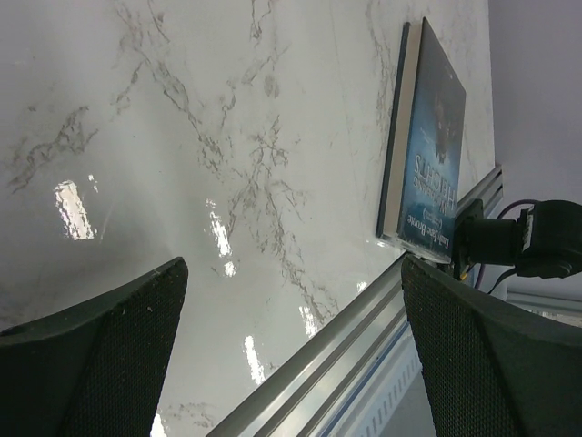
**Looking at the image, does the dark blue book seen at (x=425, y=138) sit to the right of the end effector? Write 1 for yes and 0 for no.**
1

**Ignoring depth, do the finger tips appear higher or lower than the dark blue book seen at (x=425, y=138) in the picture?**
lower

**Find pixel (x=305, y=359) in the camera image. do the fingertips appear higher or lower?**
higher

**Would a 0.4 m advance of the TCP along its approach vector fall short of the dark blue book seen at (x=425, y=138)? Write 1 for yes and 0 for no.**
0

